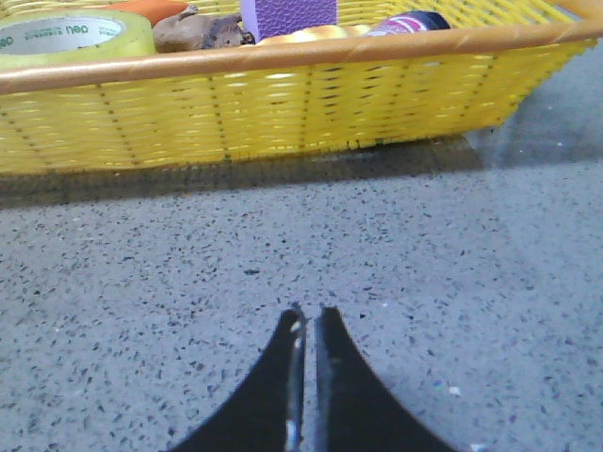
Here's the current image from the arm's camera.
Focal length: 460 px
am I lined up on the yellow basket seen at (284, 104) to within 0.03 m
No
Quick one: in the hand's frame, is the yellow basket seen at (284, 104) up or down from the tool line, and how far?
0.045 m up
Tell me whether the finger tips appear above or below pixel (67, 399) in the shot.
Above
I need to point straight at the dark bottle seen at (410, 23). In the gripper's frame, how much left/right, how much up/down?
0.062 m right and 0.081 m up
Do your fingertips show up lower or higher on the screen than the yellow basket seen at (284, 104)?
Lower
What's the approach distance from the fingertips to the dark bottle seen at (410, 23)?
About 0.186 m
